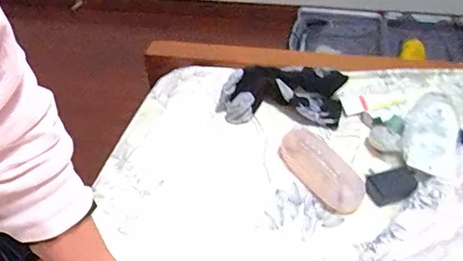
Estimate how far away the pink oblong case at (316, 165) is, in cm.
64.4
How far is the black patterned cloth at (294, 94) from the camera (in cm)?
77.5
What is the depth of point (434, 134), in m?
0.671
